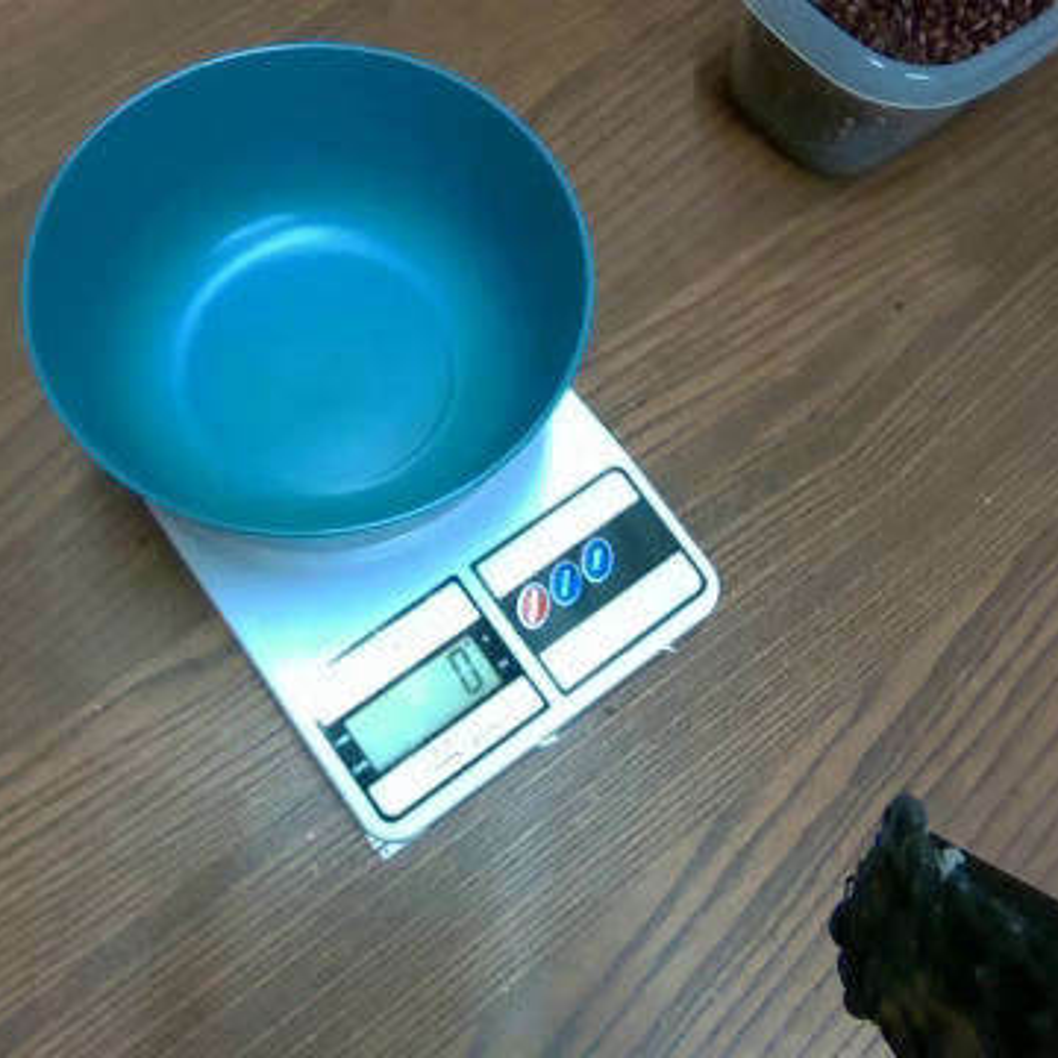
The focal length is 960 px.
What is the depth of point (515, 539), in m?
0.338
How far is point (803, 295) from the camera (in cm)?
40.0
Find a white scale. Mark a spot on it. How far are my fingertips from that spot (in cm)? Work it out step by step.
Where the fingertips would meet: pixel (405, 869), depth: about 9.5 cm
White scale: pixel (442, 636), depth: about 32.7 cm
Forward = object depth - fingertip depth = 32.7 - 9.5 = 23.2 cm
Right of the fingertips: about 1.0 cm
Down from the fingertips: about 0.2 cm
Straight-line distance = sqrt(forward^2 + right^2 + down^2) = sqrt(23.2^2 + 1.0^2 + 0.2^2) = 23.2 cm
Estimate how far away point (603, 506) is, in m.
0.344
